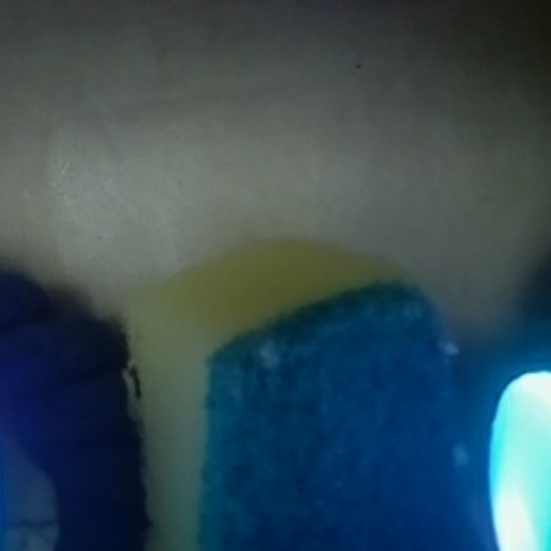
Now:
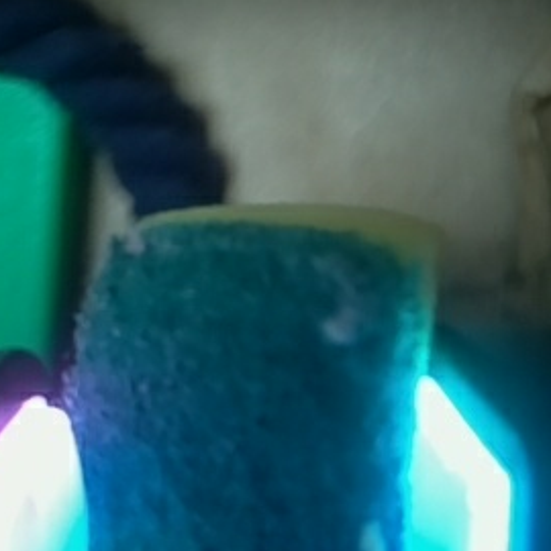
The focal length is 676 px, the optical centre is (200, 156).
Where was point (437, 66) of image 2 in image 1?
[423, 225]
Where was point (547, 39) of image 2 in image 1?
[535, 194]
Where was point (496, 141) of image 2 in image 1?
[492, 307]
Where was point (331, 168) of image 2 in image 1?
hidden
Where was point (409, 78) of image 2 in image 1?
[393, 240]
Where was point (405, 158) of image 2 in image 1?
hidden
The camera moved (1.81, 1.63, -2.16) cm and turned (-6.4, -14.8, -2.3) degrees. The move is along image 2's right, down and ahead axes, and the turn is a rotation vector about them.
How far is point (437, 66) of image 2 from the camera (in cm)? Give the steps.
Same point in image 1: (423, 225)
Lens distortion: small
Corrected for the turn = (423, 225) rotated by (6.4, 14.8, 2.3) degrees = (636, 167)
Disparity in x = 636 - 437 = 199 px
Pixels from centre = 636 - 200 = 436 px
Depth = (focal length · move right - pixels from centre · move ahead) / disparity = (676 · 1.81 - 436 · (-2.16)) / 199 = (1223.56 - (-941.76)) / 199 = 2165.32 / 199 = 10.9 cm
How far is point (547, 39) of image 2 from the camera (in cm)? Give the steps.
Same point in image 1: (535, 194)
Lens distortion: too large to triangulate
Depth ≈ 10.4 cm
